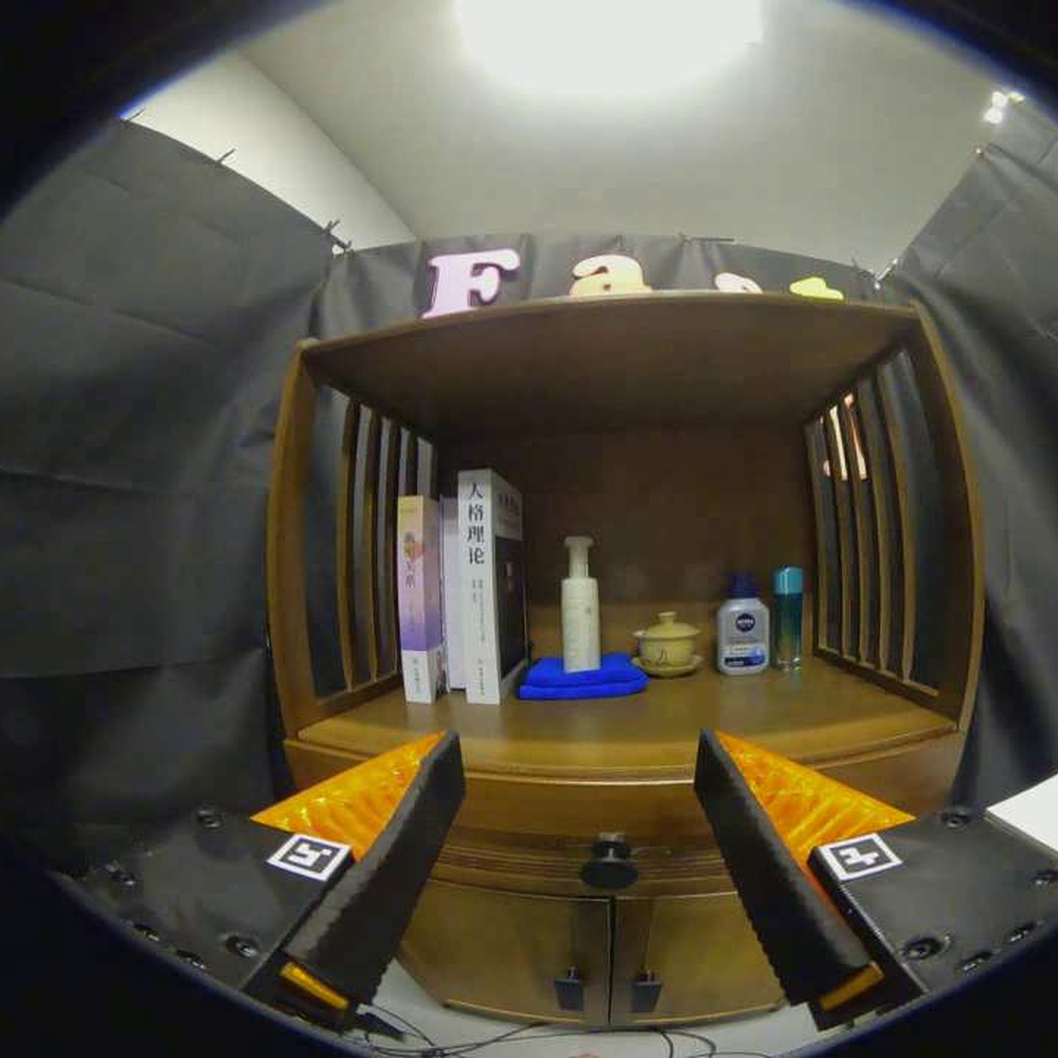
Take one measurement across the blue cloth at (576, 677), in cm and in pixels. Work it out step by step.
Actual size: about 12.4 cm
Endpoints: (523, 681), (643, 673)
Size in pixels = sqrt((643 - 523)^2 + (681 - 673)^2) = 120 px
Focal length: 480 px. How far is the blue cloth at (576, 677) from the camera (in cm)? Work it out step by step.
Distance = focal length * actual size / size in pixels = 480 * 12.4 / 120 = 49.6 cm
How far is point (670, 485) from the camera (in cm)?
64.7
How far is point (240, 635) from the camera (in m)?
0.723
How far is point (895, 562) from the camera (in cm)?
39.4
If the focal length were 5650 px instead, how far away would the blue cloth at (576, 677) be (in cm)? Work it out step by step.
Distance = focal length * actual size / size in pixels = 5650 * 12.4 / 120 = 583.8 cm
